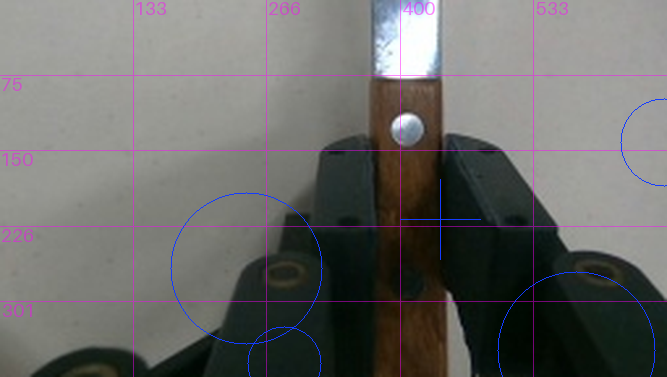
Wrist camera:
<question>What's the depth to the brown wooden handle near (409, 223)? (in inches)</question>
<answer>3.6 in</answer>
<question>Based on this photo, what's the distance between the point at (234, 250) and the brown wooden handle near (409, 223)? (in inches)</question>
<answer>1.4 in</answer>
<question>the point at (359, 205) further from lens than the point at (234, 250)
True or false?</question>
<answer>false</answer>
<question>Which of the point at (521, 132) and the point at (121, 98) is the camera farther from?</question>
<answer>the point at (521, 132)</answer>
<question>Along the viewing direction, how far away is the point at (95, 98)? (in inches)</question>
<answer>3.9 in</answer>
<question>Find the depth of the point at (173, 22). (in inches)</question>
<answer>4.2 in</answer>
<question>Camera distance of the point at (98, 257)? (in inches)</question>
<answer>3.9 in</answer>
